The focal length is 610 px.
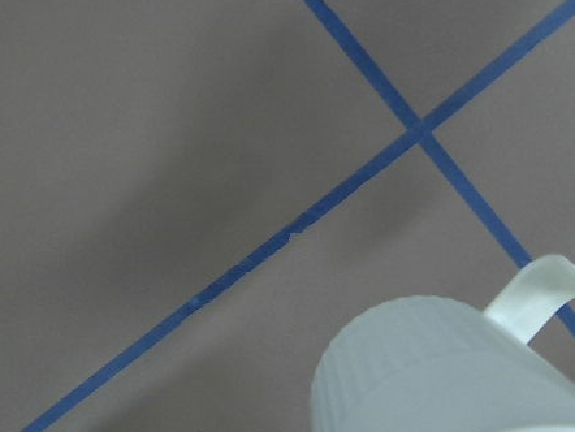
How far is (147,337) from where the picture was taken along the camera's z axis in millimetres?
415

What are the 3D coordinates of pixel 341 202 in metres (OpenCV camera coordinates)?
(0.034, -0.009, 0.382)

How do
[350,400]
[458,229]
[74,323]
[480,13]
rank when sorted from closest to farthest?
[350,400]
[480,13]
[458,229]
[74,323]

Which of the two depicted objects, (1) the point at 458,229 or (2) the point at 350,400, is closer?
(2) the point at 350,400

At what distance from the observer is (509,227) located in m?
0.379

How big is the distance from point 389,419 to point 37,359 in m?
0.328

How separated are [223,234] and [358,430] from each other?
0.233 meters

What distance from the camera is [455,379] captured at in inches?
7.15

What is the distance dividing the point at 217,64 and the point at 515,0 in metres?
0.177

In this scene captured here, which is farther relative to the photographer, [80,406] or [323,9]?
[80,406]

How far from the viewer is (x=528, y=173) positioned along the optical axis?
37.0cm

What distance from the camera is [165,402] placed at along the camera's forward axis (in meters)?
0.426

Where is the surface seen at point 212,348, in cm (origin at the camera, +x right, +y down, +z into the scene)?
(-5.1, 9.0, 41.3)

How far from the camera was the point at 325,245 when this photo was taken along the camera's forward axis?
390 millimetres

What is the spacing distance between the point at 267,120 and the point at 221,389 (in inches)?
7.42

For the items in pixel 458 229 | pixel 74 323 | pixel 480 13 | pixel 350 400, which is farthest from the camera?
pixel 74 323

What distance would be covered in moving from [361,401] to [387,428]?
0.50 inches

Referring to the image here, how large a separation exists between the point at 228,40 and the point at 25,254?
19.6 centimetres

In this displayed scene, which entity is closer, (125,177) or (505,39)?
(505,39)

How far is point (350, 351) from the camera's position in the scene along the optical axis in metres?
0.202

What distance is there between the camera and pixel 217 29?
0.360 m

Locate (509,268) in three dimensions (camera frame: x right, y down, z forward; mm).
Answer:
(141, 33, 386)

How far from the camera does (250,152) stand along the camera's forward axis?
378mm
